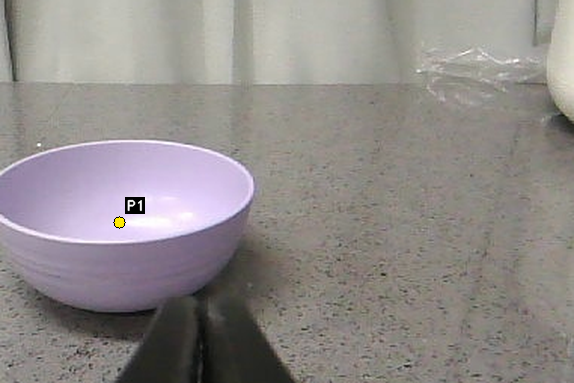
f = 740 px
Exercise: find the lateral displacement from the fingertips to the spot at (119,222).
To be in line with the spot at (119,222), the fingertips should slide 0.044 metres to the left.
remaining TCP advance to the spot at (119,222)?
The approach depth from the fingertips to the spot at (119,222) is about 0.285 metres.
